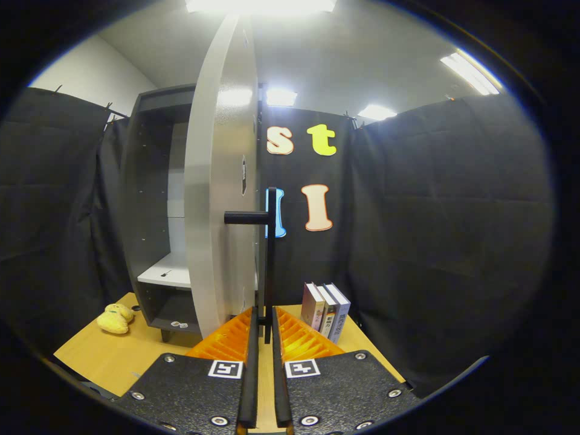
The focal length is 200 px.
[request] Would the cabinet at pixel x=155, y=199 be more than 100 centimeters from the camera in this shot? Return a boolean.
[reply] false
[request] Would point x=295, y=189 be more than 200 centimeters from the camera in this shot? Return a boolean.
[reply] false
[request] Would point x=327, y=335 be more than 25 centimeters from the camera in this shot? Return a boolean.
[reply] true
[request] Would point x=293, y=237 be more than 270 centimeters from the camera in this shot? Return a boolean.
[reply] false
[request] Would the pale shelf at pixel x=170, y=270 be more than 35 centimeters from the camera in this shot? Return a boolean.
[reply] true
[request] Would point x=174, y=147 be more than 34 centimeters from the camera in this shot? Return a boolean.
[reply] true
